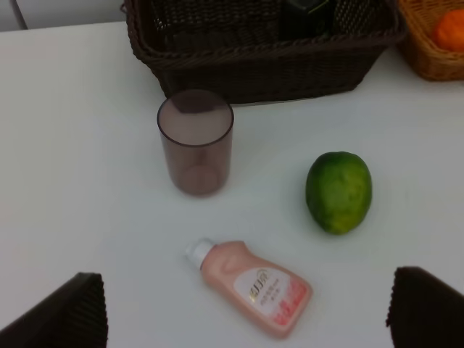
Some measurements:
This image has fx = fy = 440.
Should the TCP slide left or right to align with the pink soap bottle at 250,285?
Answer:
right
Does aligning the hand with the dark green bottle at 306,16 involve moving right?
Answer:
yes
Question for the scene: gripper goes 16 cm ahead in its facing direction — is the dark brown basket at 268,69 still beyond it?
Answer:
yes
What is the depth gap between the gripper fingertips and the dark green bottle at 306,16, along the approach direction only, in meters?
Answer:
0.425
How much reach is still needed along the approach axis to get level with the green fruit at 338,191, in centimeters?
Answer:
26.6
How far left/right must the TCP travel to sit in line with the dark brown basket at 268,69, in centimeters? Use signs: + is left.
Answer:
-3.4
